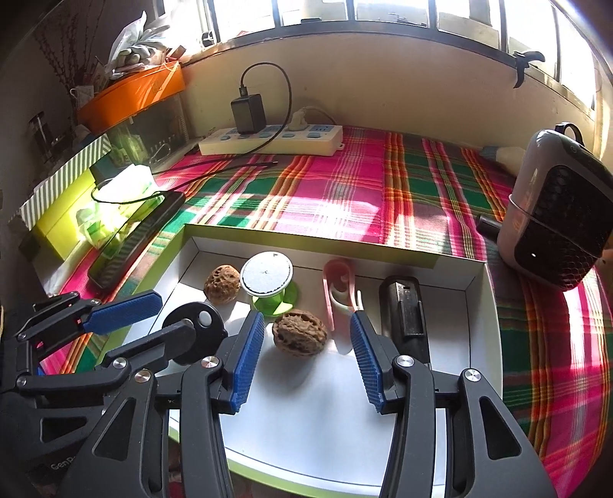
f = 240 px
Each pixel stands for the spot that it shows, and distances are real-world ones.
Query: Now find how far point (x=289, y=340) is from point (x=421, y=93). Round it.
Result: 43 cm
Query: depth from camera for point (x=232, y=141)
Round it.
Result: 35 cm
Query: Point (x=222, y=203) or point (x=355, y=395): which one is nearer the camera?
Result: point (x=355, y=395)
Query: Say whether point (x=289, y=340) is located less than 17 cm from the camera that shot this. (yes/no)
Result: yes
Query: how far away is point (x=120, y=199) from point (x=222, y=203)
Round it.
Result: 16 cm
